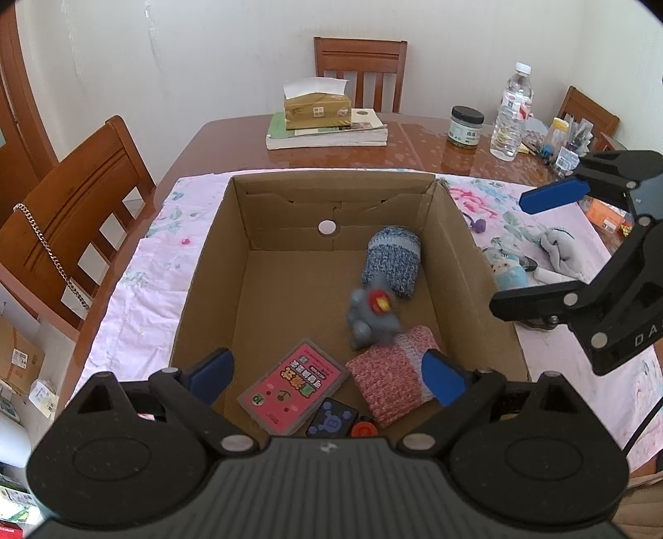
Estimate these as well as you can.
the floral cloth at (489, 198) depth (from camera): 448 mm
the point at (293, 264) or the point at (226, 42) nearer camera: the point at (293, 264)
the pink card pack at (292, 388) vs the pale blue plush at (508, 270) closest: the pink card pack
